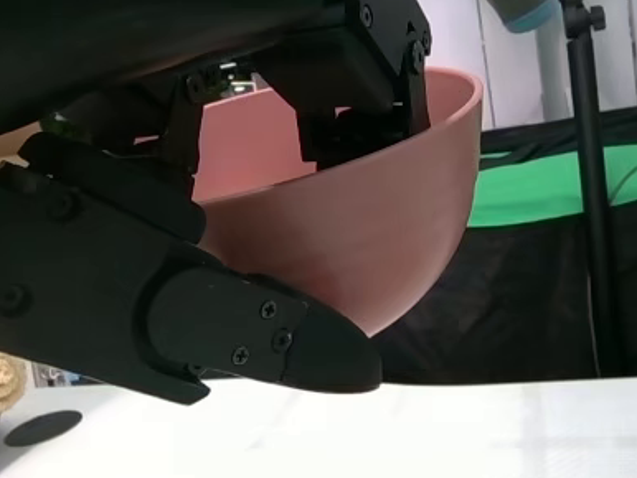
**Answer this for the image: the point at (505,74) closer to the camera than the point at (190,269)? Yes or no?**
no

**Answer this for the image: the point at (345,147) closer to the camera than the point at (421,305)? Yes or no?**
yes

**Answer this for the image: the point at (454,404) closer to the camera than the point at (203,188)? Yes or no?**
no

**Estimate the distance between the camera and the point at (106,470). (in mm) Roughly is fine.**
Approximately 412 mm.

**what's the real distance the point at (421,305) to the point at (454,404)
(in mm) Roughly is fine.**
Roughly 288 mm.

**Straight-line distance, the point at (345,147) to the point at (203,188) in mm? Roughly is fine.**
They're about 80 mm apart.

